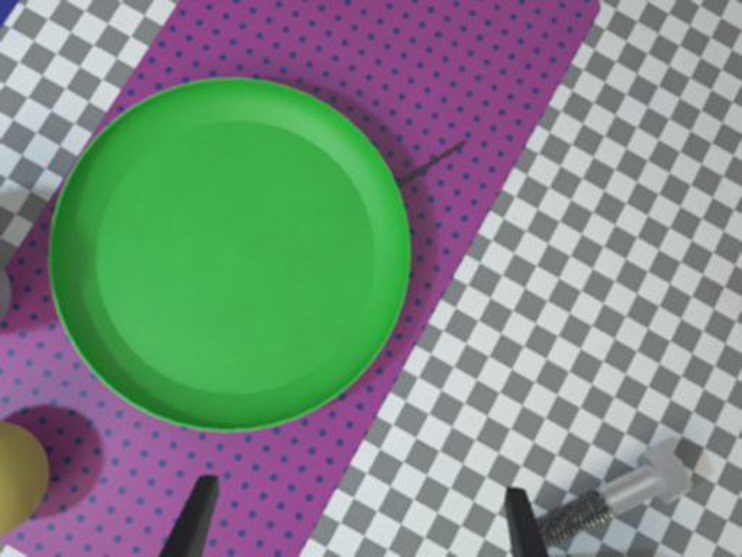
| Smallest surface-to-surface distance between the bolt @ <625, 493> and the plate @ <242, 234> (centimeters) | 14.2 centimetres |
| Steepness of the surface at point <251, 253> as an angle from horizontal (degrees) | 0° |
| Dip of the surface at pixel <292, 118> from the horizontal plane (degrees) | 29° |
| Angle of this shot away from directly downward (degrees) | 7° |
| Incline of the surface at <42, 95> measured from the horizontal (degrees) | 0° |
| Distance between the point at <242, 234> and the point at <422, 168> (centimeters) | 12.8 centimetres |
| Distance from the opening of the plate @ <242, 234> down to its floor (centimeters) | 2.1 centimetres |
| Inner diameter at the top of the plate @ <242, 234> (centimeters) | 21.8 centimetres |
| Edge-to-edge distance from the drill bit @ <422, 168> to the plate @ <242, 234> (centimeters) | 1.4 centimetres |
